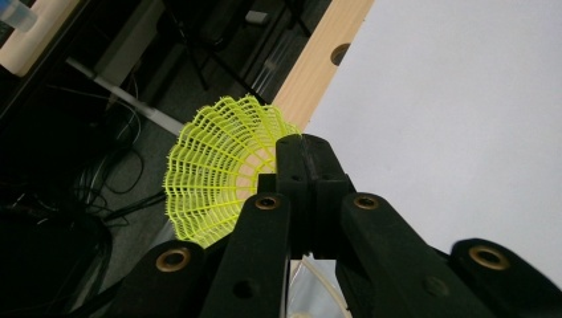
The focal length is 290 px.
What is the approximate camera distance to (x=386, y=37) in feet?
1.512

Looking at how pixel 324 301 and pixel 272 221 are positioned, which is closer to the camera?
pixel 272 221

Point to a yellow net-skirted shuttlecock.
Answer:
[212, 179]

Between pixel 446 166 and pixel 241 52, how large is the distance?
54.56 inches

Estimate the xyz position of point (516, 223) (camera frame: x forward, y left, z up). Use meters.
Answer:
(0.311, -0.256, -0.070)

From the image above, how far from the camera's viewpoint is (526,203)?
1.030ft

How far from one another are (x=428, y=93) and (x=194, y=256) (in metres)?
0.423

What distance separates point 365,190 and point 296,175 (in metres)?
0.319

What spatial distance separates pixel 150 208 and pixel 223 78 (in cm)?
76.1

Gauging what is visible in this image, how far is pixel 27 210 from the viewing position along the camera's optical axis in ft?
4.443

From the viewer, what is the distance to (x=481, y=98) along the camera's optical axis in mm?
371

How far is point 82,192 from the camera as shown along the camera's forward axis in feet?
5.424

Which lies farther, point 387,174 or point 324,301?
point 387,174

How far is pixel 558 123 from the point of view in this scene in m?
0.329

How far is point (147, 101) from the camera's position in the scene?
1.719 meters

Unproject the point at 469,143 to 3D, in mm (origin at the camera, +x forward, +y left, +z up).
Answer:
(358, -236, 19)

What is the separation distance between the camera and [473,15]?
16.41 inches

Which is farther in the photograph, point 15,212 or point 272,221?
point 15,212
